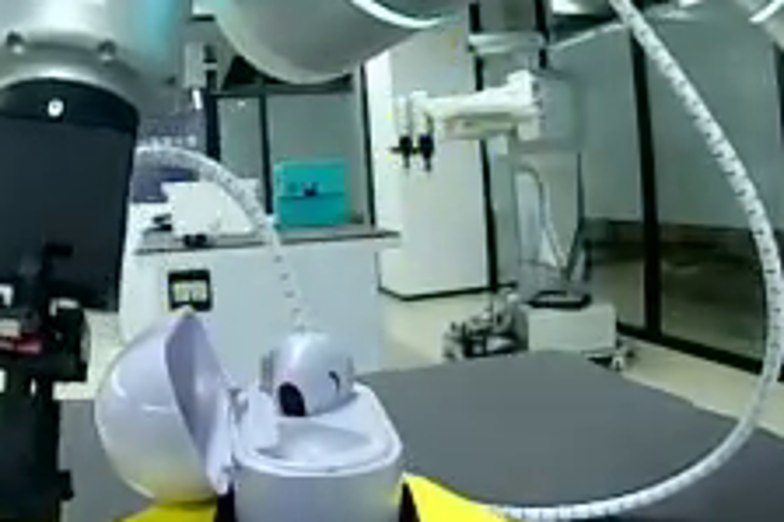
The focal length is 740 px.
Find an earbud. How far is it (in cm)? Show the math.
Position in the image: (302, 373)
Endpoints: (264, 373), (351, 373)
Size in the image = 351 - 264 = 87 px
Actual size: about 1.5 cm
Distance = focal length * actual size / size in the image = 740 * 1.5 / 87 = 12.8 cm
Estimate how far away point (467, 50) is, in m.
4.524
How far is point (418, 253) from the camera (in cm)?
437.8
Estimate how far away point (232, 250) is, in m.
2.465
